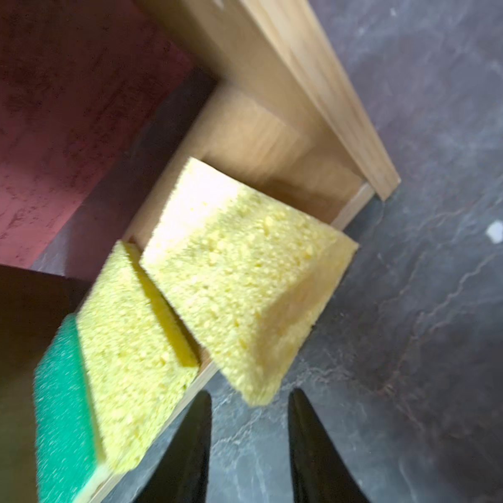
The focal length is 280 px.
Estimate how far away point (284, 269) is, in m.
0.118
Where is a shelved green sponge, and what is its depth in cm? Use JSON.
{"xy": [72, 470], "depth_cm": 17.5}
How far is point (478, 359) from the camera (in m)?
0.099
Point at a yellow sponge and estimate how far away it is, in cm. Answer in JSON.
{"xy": [246, 264], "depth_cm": 13.1}
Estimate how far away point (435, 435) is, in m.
0.101
